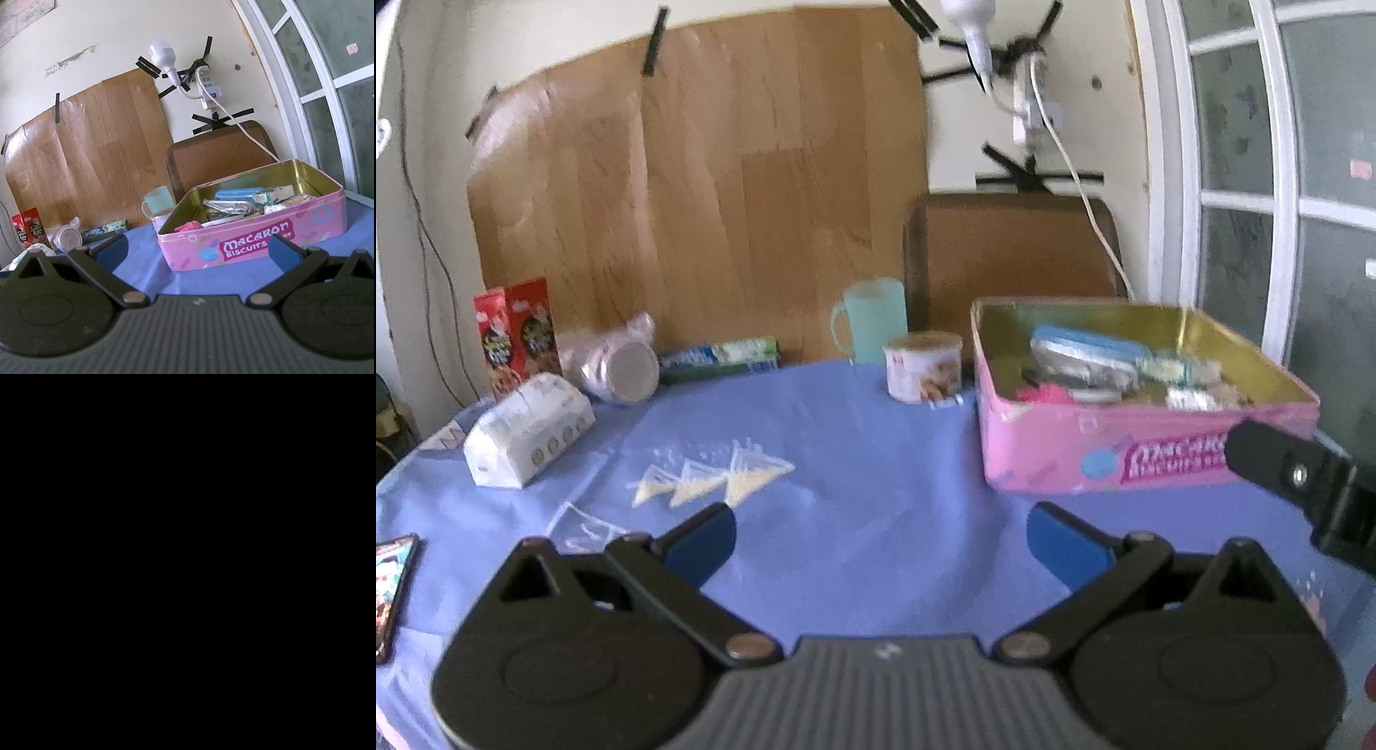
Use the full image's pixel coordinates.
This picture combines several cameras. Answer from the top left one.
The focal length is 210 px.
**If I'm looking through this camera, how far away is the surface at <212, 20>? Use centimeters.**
66.2 cm.

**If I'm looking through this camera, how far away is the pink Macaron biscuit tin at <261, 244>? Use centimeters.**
28.4 cm.

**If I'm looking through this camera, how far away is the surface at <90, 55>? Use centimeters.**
67.4 cm.

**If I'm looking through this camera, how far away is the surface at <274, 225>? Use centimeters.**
27.1 cm.

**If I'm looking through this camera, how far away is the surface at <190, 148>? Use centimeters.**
70.7 cm.

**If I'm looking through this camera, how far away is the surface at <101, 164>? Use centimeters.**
73.5 cm.

